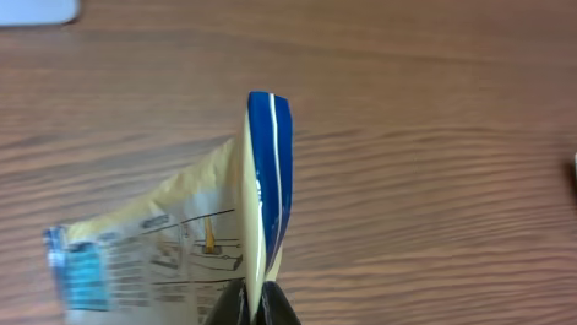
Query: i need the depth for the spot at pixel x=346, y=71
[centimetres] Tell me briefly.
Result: The camera is separated from the spot at pixel x=346, y=71 by 40.3cm.
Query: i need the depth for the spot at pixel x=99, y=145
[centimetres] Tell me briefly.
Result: The camera is separated from the spot at pixel x=99, y=145 by 29.7cm.
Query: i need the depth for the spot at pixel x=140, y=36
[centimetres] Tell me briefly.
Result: The camera is separated from the spot at pixel x=140, y=36 by 33.6cm.
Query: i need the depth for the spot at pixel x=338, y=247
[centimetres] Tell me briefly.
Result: The camera is separated from the spot at pixel x=338, y=247 by 34.5cm.
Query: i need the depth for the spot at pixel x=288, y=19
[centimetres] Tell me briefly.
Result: The camera is separated from the spot at pixel x=288, y=19 by 39.8cm.
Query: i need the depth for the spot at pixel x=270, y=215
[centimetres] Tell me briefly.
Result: The camera is separated from the spot at pixel x=270, y=215 by 9.6cm.
